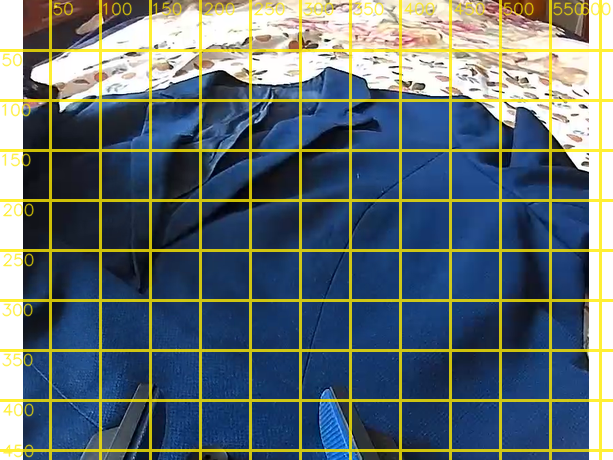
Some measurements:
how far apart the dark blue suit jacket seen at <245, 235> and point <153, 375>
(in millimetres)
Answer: 95mm
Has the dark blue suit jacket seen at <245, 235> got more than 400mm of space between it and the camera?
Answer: no
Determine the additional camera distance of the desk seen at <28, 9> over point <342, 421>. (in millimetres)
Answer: 1059mm
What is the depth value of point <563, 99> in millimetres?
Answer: 492mm
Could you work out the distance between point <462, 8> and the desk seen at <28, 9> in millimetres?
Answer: 1507mm
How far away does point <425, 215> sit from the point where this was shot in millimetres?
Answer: 227mm
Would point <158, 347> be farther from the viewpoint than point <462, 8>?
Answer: no
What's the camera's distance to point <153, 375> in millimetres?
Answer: 139mm
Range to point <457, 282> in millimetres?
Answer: 177mm
